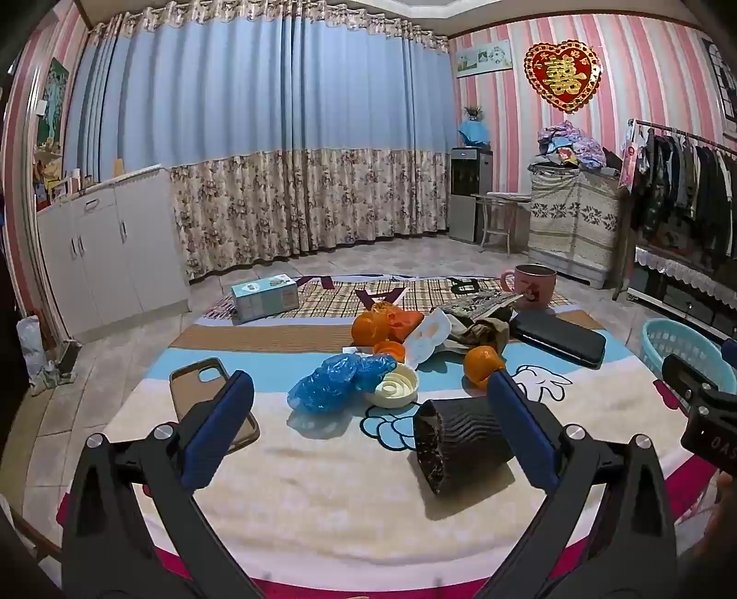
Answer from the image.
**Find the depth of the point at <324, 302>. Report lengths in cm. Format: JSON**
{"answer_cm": 49.7}

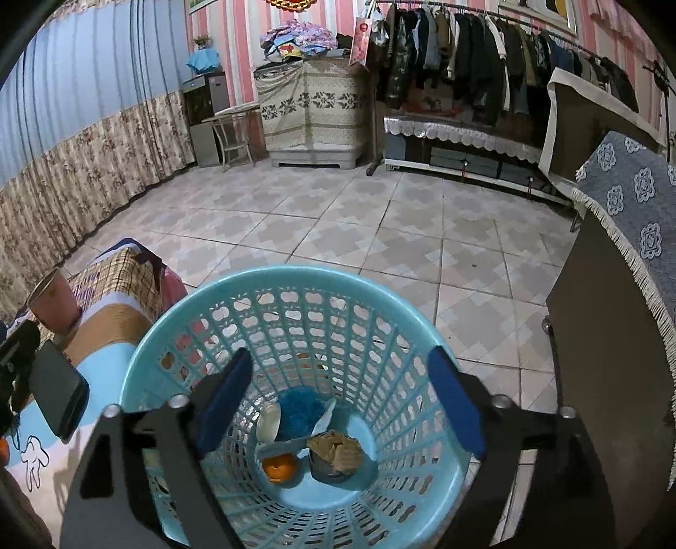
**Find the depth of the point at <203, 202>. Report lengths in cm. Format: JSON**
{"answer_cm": 160.3}

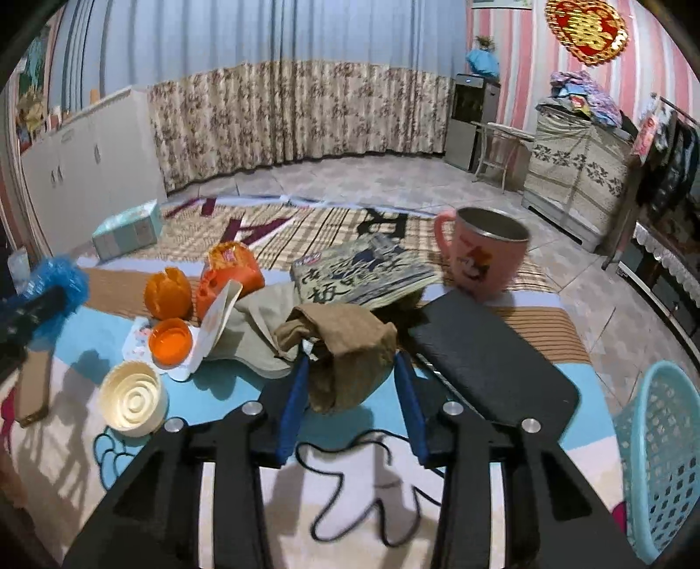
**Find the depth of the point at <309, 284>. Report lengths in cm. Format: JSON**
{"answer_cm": 21.4}

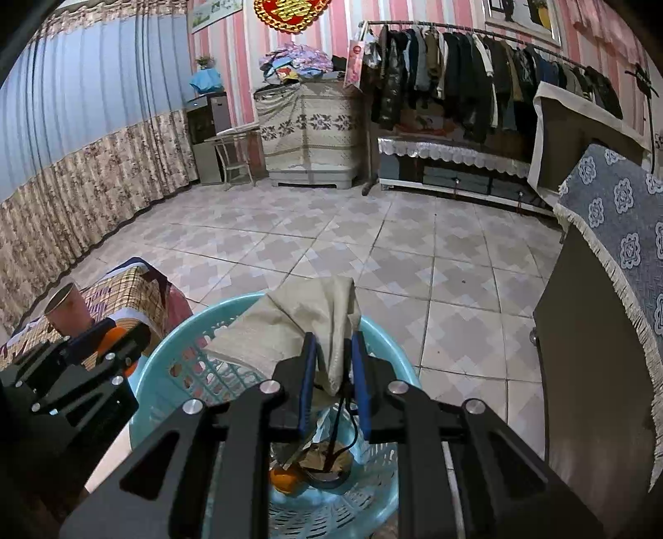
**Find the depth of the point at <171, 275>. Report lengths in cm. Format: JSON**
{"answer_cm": 116.9}

